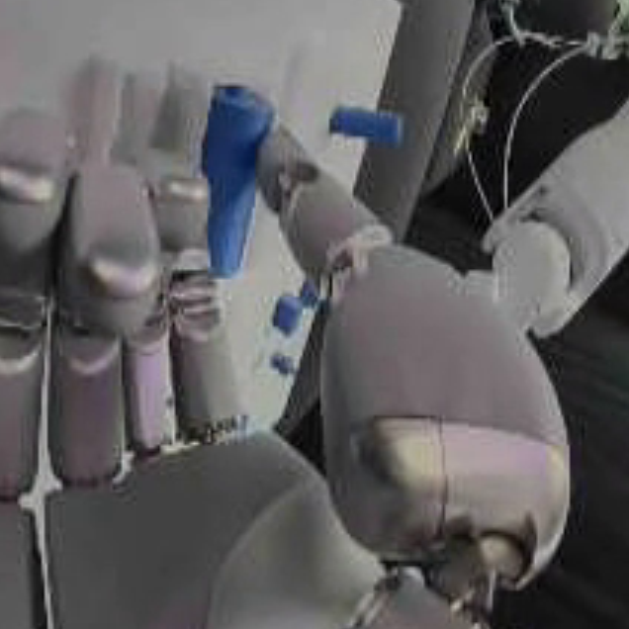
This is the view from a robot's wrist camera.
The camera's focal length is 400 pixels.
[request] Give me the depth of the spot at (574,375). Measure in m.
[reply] 1.710 meters
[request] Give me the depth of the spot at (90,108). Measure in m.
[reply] 0.108 meters
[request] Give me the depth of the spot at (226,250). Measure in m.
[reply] 0.161 meters
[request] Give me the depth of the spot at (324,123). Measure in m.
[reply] 0.252 meters
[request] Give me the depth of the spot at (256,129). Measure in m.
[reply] 0.137 meters
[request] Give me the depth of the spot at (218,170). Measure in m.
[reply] 0.143 meters
